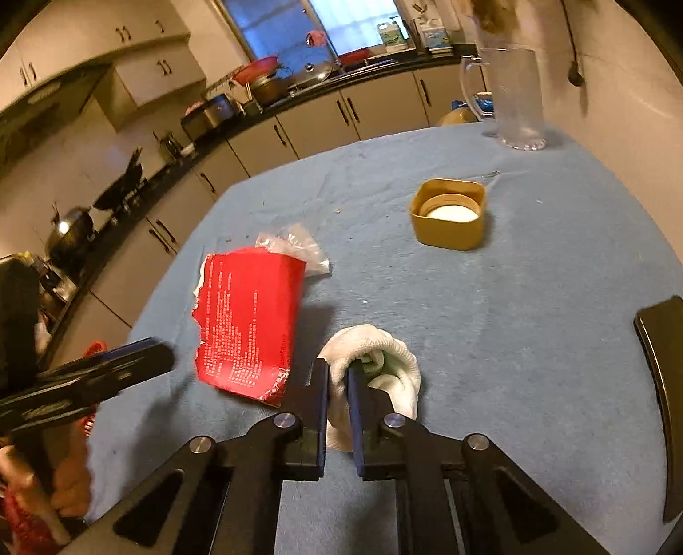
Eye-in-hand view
I need to know: is the surface at [481, 422] nearer the camera than the surface at [446, 309] is? Answer in JSON.

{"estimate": true}

What's the distance to the surface at [190, 413] from the camera position? Report lengths in inches. Answer in JSON.

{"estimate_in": 7.6}

distance from camera to the surface at [400, 196]? Report lengths in inches. Answer in JSON.

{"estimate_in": 11.8}

What's the distance from my viewpoint to the surface at [353, 423]? Report lengths in inches. Answer in JSON.

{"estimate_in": 3.1}

Which object, the surface at [361, 470] or the surface at [275, 228], has more distance to the camera? Answer in JSON.

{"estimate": "surface at [275, 228]"}

